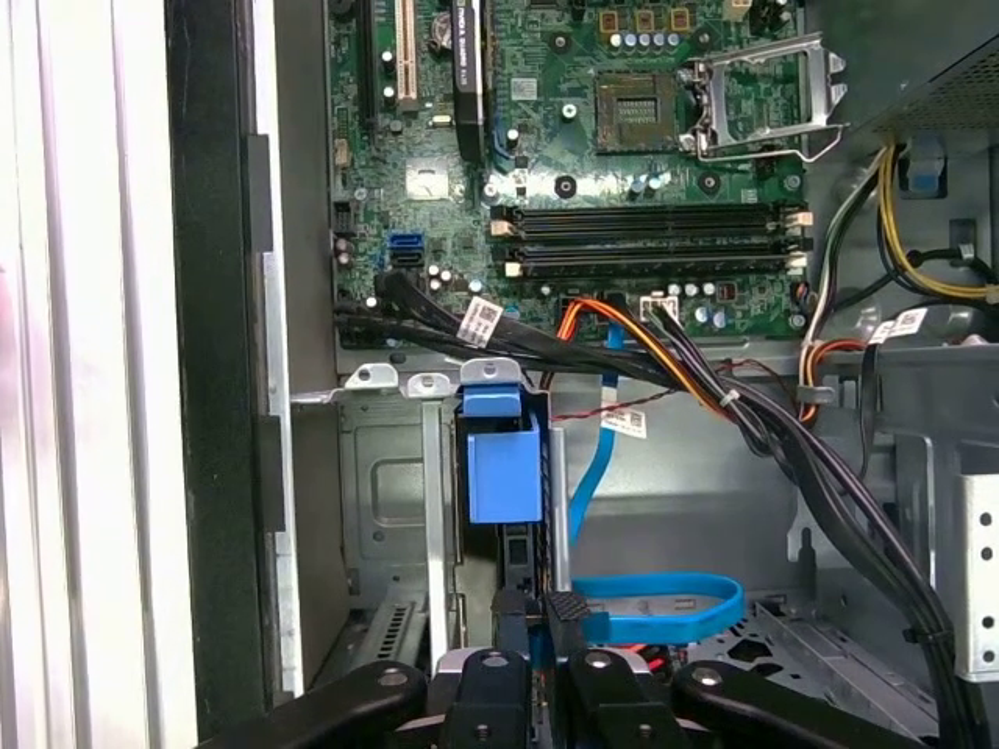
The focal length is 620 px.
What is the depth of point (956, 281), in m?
0.332
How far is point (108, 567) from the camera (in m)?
0.164
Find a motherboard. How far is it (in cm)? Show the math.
Location: (519, 164)
Opposite edges: (331, 168), (803, 168)
Size in the image = 803 - 331 = 472 px
Actual size: about 24.6 cm
Distance from the camera = focal length * actual size / size in the image = 620 * 24.6 / 472 = 32.3 cm
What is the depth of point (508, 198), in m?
0.321
